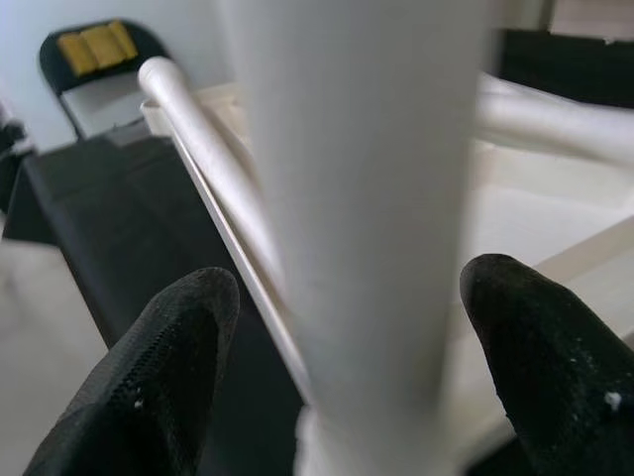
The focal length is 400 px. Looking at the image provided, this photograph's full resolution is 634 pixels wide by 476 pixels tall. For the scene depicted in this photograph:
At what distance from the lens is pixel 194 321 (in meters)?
0.074

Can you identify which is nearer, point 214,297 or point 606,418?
point 606,418

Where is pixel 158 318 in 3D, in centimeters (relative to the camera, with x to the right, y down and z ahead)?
(-2.8, 1.5, 7.0)

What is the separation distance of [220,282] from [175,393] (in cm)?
2.9

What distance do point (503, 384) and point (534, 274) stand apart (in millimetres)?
24

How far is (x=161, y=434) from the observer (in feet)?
0.202

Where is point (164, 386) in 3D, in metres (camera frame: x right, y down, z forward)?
(-0.024, 0.024, 0.063)

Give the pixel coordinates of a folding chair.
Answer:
(94,59)

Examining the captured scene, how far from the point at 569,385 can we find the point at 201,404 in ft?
0.208

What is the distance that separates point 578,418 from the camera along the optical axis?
2.33 inches

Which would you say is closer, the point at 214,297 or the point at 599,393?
the point at 599,393

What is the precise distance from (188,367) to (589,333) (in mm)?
66

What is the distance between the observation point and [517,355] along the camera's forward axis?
0.245 ft

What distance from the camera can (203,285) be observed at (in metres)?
0.085

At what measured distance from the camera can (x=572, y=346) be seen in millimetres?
62

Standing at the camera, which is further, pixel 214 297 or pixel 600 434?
pixel 214 297

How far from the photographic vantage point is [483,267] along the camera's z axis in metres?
0.089

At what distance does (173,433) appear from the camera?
0.065 metres
